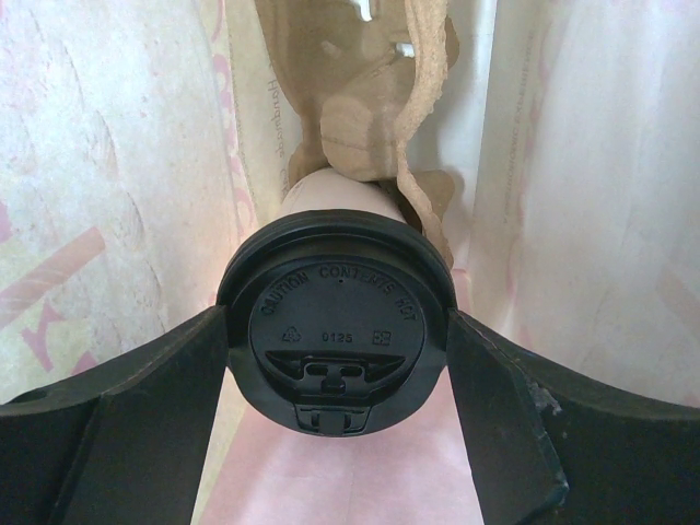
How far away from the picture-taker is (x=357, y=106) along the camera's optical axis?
191 mm

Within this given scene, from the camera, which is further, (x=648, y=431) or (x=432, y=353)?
(x=432, y=353)

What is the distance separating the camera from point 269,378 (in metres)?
0.13

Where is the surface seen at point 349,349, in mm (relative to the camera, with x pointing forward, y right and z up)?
(130, 2, -25)

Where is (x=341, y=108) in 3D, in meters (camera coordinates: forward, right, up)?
(0.194, 0.000, 0.071)

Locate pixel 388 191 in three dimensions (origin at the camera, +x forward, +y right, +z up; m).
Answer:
(0.203, 0.022, 0.035)

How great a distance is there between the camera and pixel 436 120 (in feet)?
0.75

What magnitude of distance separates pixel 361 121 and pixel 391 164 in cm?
2.3

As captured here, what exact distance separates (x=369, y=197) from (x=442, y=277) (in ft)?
0.23

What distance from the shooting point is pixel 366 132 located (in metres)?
0.19

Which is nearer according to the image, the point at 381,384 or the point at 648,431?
the point at 648,431

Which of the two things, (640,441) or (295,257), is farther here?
(295,257)

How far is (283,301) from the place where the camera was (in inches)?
4.76

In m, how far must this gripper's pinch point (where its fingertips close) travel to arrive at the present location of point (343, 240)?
0.04

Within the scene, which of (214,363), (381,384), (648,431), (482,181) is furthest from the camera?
(482,181)

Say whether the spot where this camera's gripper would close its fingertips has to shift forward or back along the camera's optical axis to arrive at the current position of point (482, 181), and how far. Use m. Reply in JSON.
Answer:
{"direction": "forward", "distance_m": 0.092}

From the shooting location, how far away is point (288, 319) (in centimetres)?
12.4

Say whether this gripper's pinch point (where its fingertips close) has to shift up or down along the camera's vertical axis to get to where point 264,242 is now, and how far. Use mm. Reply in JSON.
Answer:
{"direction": "up", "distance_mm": 25}

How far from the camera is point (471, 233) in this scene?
0.861 feet

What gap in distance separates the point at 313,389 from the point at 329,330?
2.2 cm

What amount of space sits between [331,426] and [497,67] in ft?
0.60

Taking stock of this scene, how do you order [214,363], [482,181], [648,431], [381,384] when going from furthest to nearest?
[482,181]
[381,384]
[214,363]
[648,431]

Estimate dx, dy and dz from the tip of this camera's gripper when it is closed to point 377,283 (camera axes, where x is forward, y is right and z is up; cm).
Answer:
(-3.1, 1.1, 1.3)

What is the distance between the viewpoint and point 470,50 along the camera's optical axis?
20.7 centimetres

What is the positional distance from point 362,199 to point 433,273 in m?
0.07

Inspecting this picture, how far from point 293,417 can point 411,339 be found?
46mm

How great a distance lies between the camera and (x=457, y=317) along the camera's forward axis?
0.387 ft
